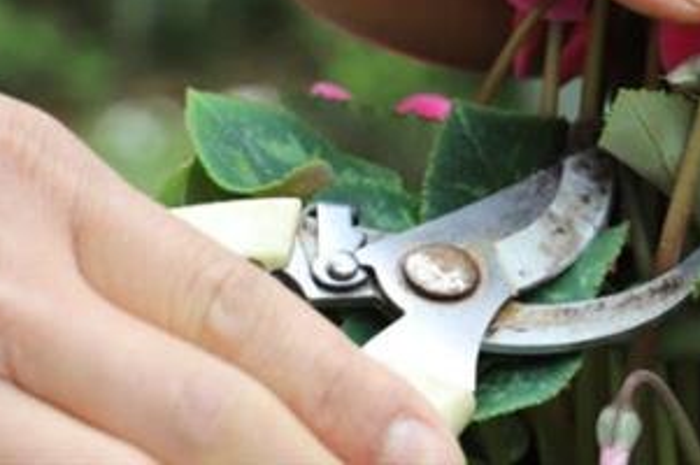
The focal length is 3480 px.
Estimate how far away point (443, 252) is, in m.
0.629
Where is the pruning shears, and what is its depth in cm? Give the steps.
Position in the image: (454, 275)
Edges: (180, 215), (691, 289)
Size in the image = √((691 - 180)² + (289 - 215)²) = 516 px
Actual size ≈ 9.2 cm
Distance = focal length · actual size / size in the image = 3480 · 9.2 / 516 = 62.0 cm
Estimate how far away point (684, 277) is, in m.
0.625
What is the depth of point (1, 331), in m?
0.555
